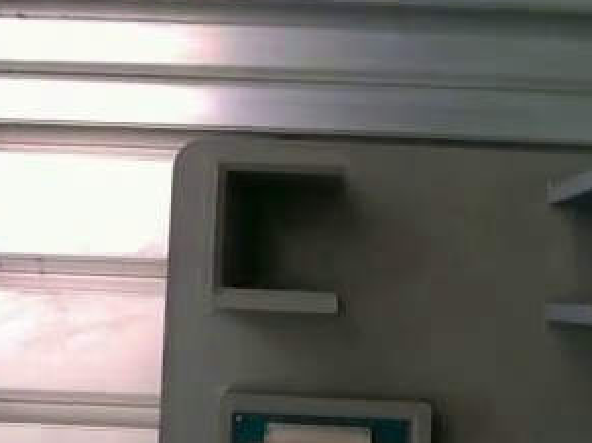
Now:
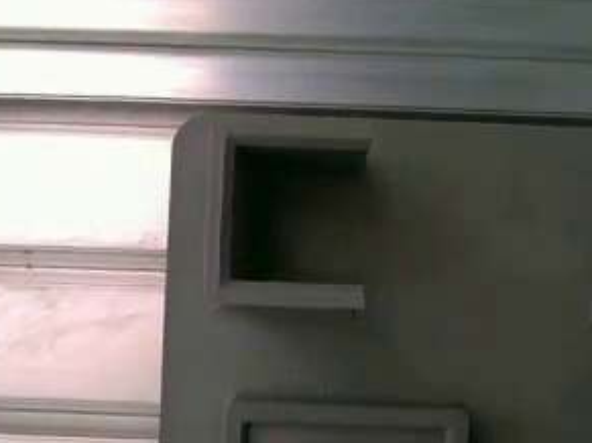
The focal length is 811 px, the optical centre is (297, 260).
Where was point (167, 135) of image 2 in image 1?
[168, 156]
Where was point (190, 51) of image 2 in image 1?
[187, 82]
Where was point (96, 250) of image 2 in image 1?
[103, 260]
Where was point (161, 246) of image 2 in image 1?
[162, 256]
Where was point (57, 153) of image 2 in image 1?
[69, 172]
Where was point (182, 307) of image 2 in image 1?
[179, 311]
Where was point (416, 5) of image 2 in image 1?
[389, 41]
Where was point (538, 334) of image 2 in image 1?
[496, 336]
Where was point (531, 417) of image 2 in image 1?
[490, 410]
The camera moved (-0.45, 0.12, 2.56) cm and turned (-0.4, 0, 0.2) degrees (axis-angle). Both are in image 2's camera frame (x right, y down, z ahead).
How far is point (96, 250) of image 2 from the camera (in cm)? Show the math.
In image 1: (103, 260)
Lens distortion: small
Corrected for the turn = (103, 260) rotated by (0.4, 0, -0.2) degrees = (103, 255)
Shift in x = 103 - 96 = 7 px, too small to triangulate
Depth by eye: about 21.3 cm
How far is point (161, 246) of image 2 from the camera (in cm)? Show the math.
In image 1: (162, 256)
Lens distortion: small
Corrected for the turn = (162, 256) rotated by (0.4, 0, -0.2) degrees = (162, 251)
Shift in y = 251 - 246 = 5 px, too small to triangulate
Depth by eye: about 21.2 cm
